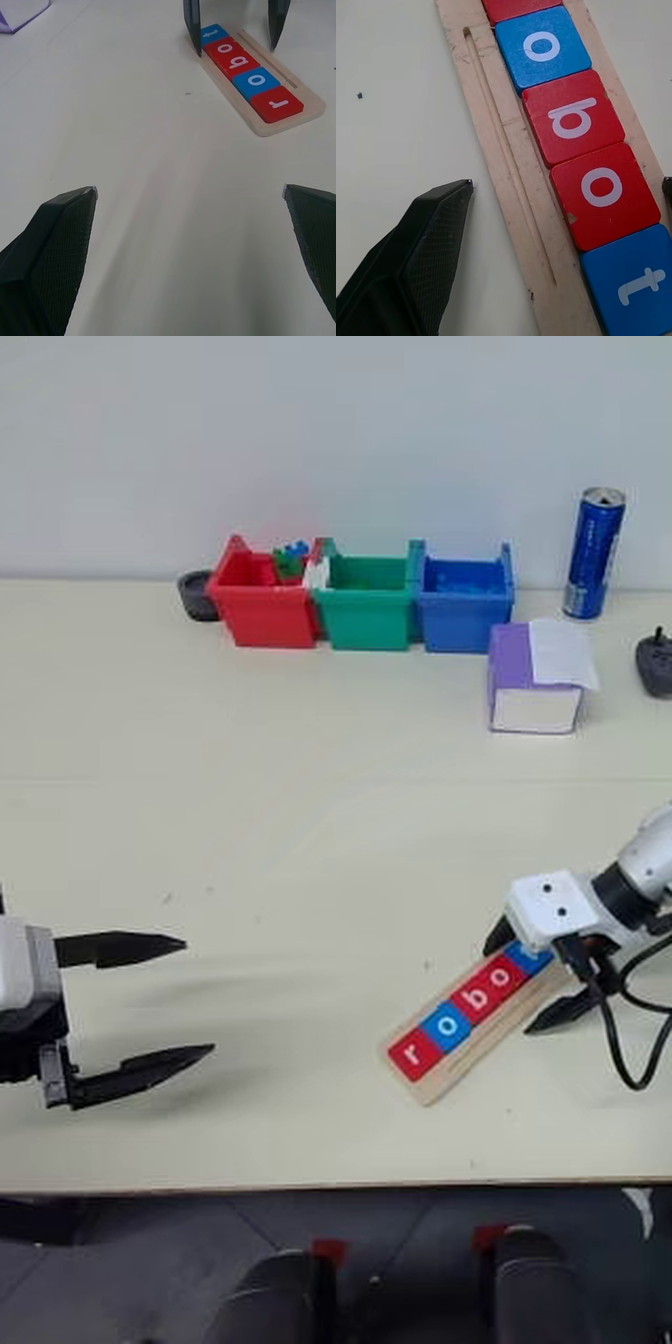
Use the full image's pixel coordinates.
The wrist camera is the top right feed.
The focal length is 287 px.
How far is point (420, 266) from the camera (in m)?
0.062
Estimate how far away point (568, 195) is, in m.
0.092
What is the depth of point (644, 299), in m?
0.083
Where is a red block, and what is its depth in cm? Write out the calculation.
Pixel: (518, 1)
Endpoints: (484, 6), (555, 6)
Size in pixels = 555 - 484 = 71 px
Real size ≈ 2.8 cm
Distance = focal length * real size / size in pixels = 287 * 2.8 / 71 = 11.3 cm
